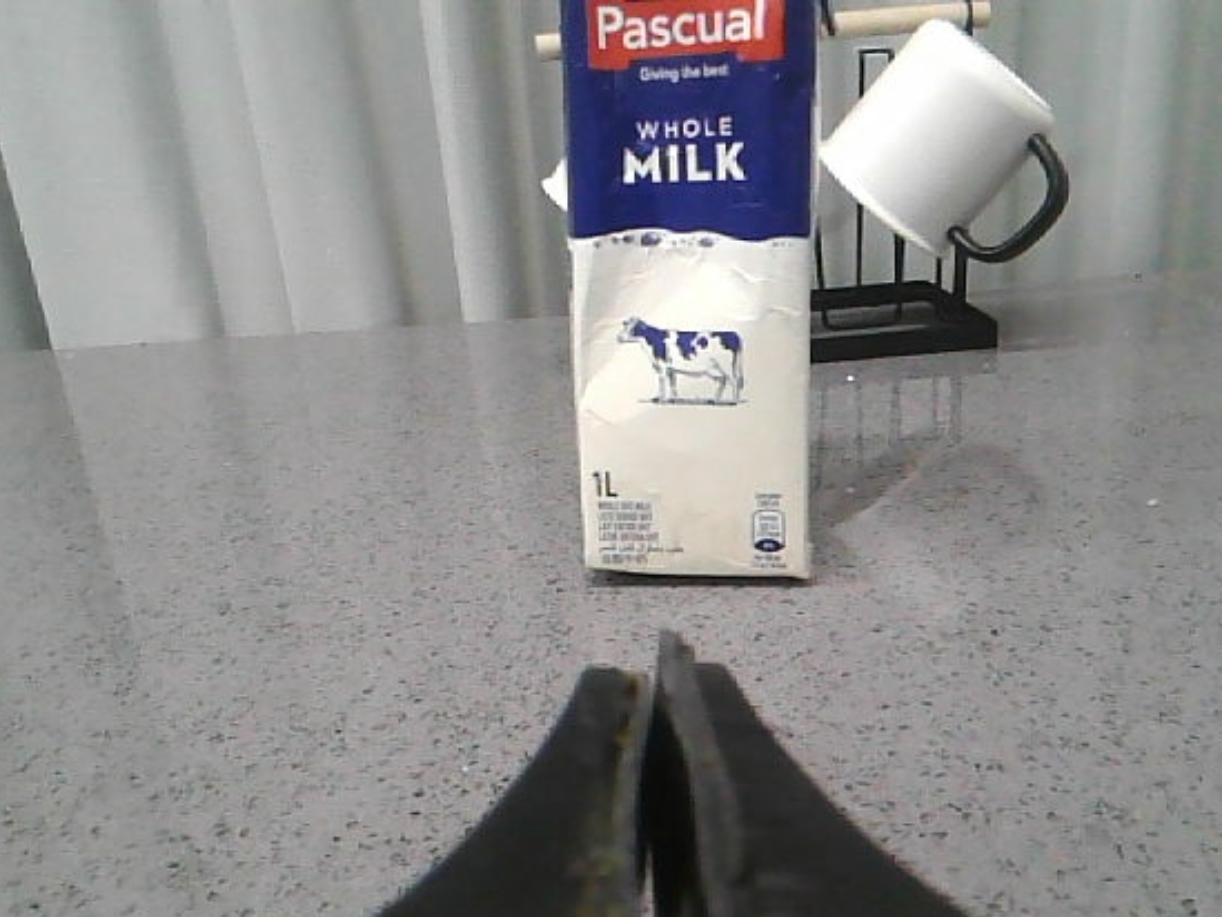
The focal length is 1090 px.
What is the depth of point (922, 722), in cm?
28.0
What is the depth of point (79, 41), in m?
0.69
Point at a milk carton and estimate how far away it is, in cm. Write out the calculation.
Location: (693, 290)
Endpoints: (570, 283), (808, 290)
Size in the image = sqrt((808 - 570)**2 + (290 - 283)**2) = 238 px
Physical size ~ 7.1 cm
Distance = focal length * physical size / size in the image = 1090 * 7.1 / 238 = 32.5 cm
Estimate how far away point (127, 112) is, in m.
0.71
